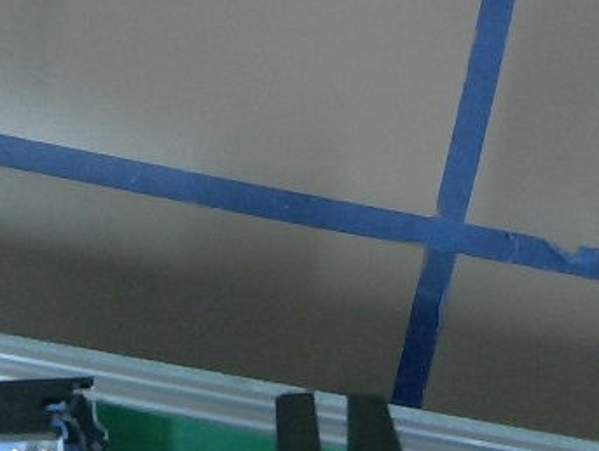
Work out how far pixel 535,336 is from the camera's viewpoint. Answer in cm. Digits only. 26.8
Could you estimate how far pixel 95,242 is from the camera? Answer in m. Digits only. 0.261
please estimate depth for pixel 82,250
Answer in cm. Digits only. 26.1
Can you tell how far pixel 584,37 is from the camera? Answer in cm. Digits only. 24.8
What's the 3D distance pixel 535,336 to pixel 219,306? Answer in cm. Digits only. 10.2
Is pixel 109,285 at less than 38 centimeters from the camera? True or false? True.
